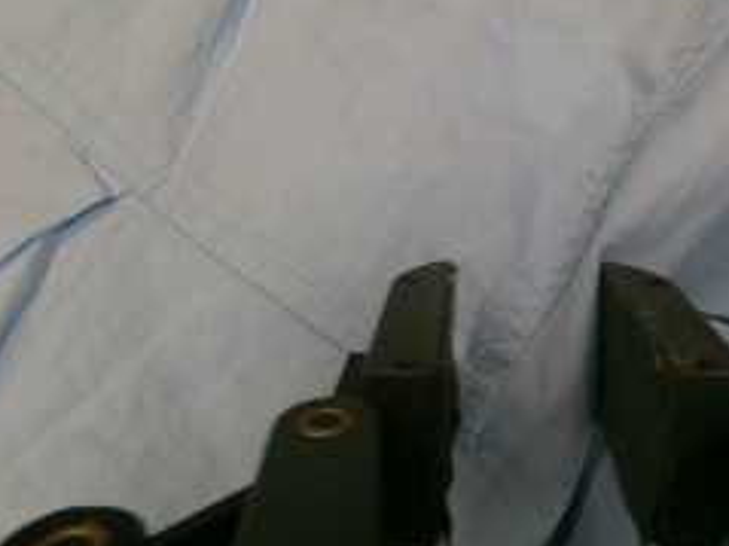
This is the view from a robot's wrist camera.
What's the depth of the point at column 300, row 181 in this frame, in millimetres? It's about 130 mm away.
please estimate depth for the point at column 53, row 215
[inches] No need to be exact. The depth is 5 in.
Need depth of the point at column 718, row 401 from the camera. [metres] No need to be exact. The camera is 0.07 m from the point at column 718, row 401.
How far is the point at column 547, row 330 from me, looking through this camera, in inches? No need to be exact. 4 in, roughly.
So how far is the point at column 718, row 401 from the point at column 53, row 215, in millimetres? ~122 mm
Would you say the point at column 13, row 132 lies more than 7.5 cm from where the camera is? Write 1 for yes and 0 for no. 1
